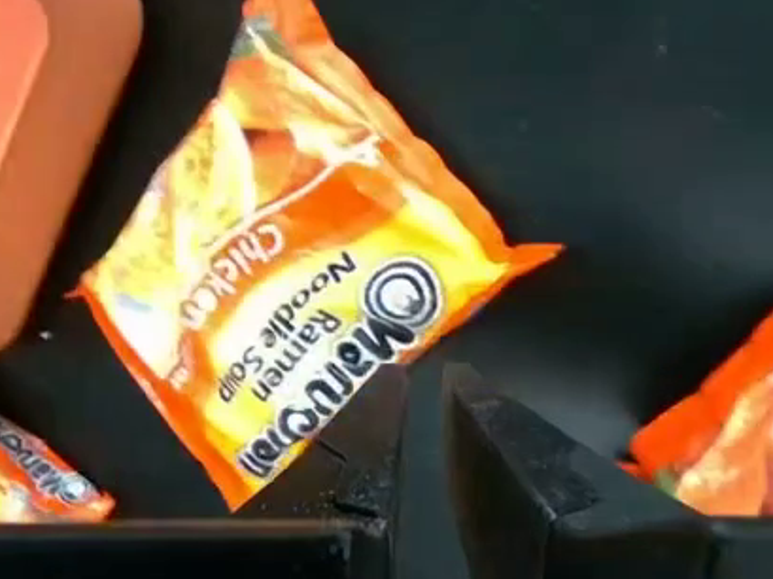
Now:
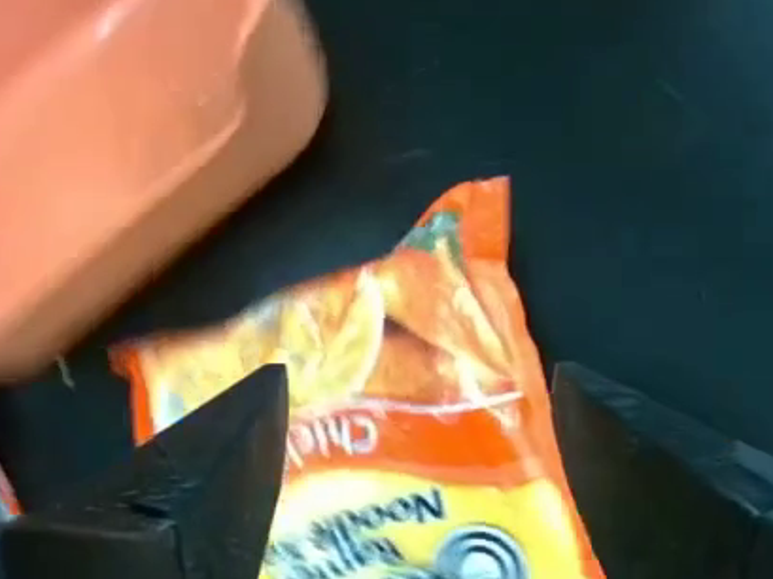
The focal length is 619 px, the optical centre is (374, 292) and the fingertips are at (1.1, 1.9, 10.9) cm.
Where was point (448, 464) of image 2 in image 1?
[343, 225]
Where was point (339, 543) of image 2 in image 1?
[287, 335]
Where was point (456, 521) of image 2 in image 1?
[365, 267]
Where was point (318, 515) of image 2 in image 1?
[263, 322]
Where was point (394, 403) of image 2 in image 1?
[281, 200]
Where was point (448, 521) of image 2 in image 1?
[360, 270]
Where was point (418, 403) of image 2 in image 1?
[298, 188]
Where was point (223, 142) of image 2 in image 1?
[37, 68]
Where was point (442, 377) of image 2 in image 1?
[304, 154]
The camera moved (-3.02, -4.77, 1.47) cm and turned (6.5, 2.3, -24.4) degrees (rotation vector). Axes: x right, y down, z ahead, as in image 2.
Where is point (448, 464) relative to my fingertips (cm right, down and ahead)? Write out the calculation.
Match in image 1: (343, 225)
Lens distortion: small
Without the rotation = (343, 225) rotated by (-6.5, -2.3, 24.4) degrees = (335, 281)
Parallax in y = 281 - 464 = -183 px
Pixels from centre = 281 - 292 = -11 px
Depth = (focal length * move down - pixels from centre * move ahead) / parallax = (619 * (-4.77) - (-11) * 1.47) / (-183) = (-2952.63 - (-16.17)) / (-183) = -2936.46 / (-183) = 16.0 cm
Right of the camera = (x - centre x) * depth / focal length = (448 - 374) * 16.0 / 619 = 1.9 cm
Down from the camera = (y - centre y) * depth / focal length = (464 - 292) * 16.0 / 619 = 4.4 cm
From the fingertips = (right, down, depth) - fingertips = (1.9, 4.4, 16.0) - (1.1, 1.9, 10.9) = (0.8, 2.5, 5.1) cm
Would the fingertips close on that exact spot? no
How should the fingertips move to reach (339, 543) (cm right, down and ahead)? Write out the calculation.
Match in image 1: (287, 335)
Lens distortion: small
Without the rotation = (287, 335) rotated by (-6.5, -2.3, 24.4) degrees = (236, 359)
Parallax in y = 359 - 543 = -184 px
Pixels from centre = 359 - 292 = 67 px
Depth = (focal length * move down - pixels from centre * move ahead) / parallax = (619 * (-4.77) - 67 * 1.47) / (-184) = (-2952.63 - 98.49) / (-184) = -3051.12 / (-184) = 16.6 cm
Right of the camera = (x - centre x) * depth / focal length = (339 - 374) * 16.6 / 619 = -0.9 cm
Down from the camera = (y - centre y) * depth / focal length = (543 - 292) * 16.6 / 619 = 6.7 cm
From the fingertips = (right, down, depth) - fingertips = (-0.9, 6.7, 16.6) - (1.1, 1.9, 10.9) = (-2.0, 4.8, 5.7) cm
Would the fingertips close on that exact spot? no
